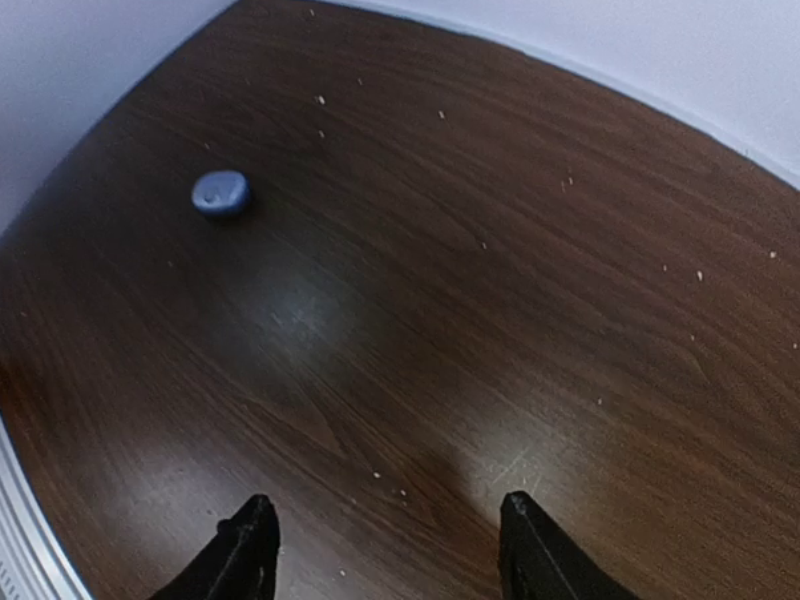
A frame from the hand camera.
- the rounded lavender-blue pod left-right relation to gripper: Left.
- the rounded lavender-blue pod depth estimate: 40.2 cm.
